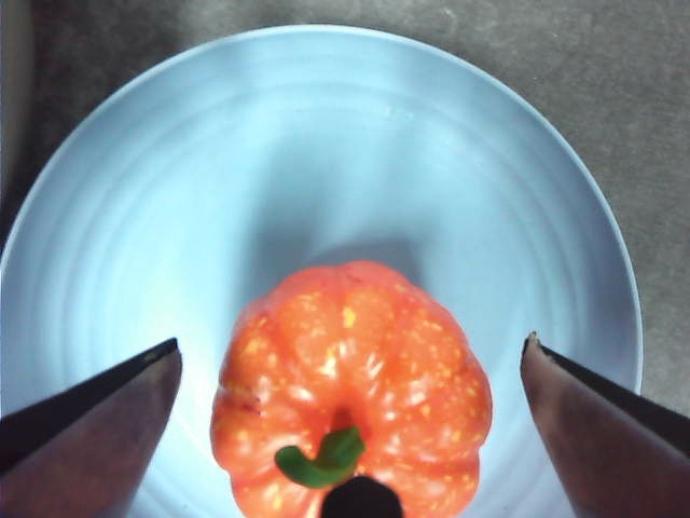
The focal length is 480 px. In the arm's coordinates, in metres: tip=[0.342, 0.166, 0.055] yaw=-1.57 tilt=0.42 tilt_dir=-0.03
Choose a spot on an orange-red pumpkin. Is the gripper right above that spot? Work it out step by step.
Orange-red pumpkin: at (352, 389)
Spot straight below the gripper: (353, 351)
Gap right in the picture: about -0.001 m
Gap up in the picture: about -0.007 m
Picture right, in the arm's axes = (cos(yaw), sin(yaw)) = (cos(-1.57), sin(-1.57)) = (0.001, -1.000)
Picture up, in the arm's axes = (-sin(yaw), cos(yaw)) = (1.000, 0.001)
Move = gap right * picture right + gap up * picture up = -0.001 * (0.001, -1.000) + (-0.007) * (1.000, 0.001) = (-0.007, 0.001) m
Goal = tip + move = (0.342, 0.166) + (-0.007, 0.001) = (0.335, 0.167) m
Length of the move = sqrt((-0.007)^2 + 0.001^2) = 0.007 m
Lined up (within 0.02 m)? 0.007 < 0.02, so yes
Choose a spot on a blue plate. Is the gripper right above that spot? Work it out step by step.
Blue plate: at (323, 140)
Spot straight below the gripper: (353, 351)
Gap right in the picture: about -0.011 m
Gap up in the picture: about 0.069 m
Picture right, in the arm's axes = (cos(yaw), sin(yaw)) = (cos(-1.57), sin(-1.57)) = (0.001, -1.000)
Picture up, in the arm's axes = (-sin(yaw), cos(yaw)) = (1.000, 0.001)
Move = gap right * picture right + gap up * picture up = -0.011 * (0.001, -1.000) + 0.069 * (1.000, 0.001) = (0.069, 0.011) m
Goal = tip + move = (0.342, 0.166) + (0.069, 0.011) = (0.411, 0.177) m
Length of the move = sqrt(0.069^2 + 0.011^2) = 0.070 m
Lined up (within 0.02 m)? 0.070 >= 0.02, so no
